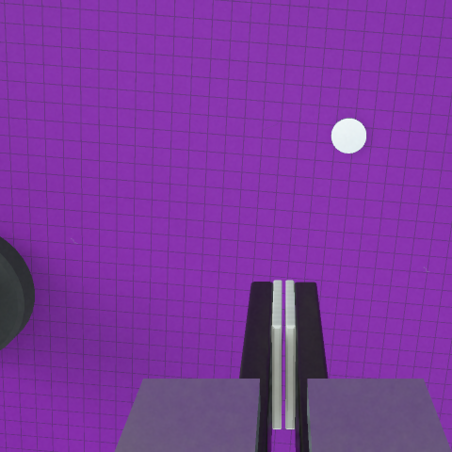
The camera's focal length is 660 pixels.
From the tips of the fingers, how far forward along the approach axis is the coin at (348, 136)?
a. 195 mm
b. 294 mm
b.
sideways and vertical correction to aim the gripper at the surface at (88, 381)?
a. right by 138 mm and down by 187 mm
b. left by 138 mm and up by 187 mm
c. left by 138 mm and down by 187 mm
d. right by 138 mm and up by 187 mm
c.
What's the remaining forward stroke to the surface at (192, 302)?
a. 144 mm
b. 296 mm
b.
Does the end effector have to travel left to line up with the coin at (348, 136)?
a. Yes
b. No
b.
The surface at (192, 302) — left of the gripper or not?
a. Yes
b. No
a.
